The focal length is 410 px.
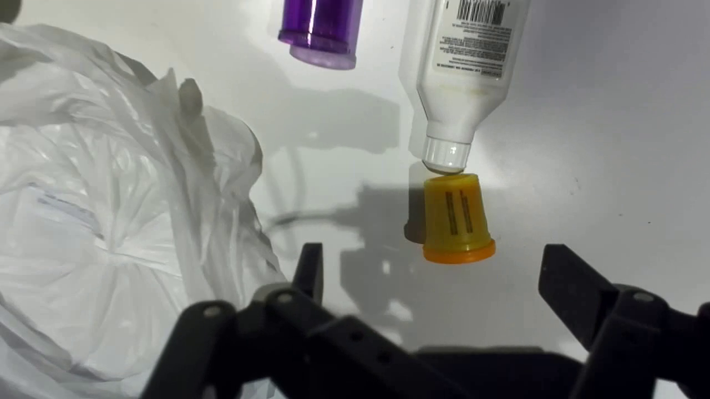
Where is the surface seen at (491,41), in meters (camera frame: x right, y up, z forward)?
(0.080, 0.096, 0.243)

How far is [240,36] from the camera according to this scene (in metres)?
0.28

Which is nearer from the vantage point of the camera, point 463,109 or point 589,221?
point 463,109

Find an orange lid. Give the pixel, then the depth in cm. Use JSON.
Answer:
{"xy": [457, 216], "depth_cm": 27.7}

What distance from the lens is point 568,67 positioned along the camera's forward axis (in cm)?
28.1

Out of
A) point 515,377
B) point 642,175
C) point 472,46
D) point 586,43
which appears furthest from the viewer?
point 642,175

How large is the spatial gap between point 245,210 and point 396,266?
12.8 centimetres

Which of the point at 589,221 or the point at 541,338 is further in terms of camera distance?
the point at 541,338

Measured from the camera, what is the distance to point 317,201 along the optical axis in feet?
1.04

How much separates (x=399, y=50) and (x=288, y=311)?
0.22 m

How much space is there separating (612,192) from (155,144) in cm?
32.7

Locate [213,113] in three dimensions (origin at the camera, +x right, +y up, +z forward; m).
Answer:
(-0.105, 0.065, 0.298)

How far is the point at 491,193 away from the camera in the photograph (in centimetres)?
31.1

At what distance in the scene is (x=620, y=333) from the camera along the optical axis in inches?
3.65

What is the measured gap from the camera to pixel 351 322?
0.316ft

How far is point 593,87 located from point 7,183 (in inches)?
17.24

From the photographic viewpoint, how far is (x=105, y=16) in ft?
0.92

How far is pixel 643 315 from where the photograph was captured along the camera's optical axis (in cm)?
10.7
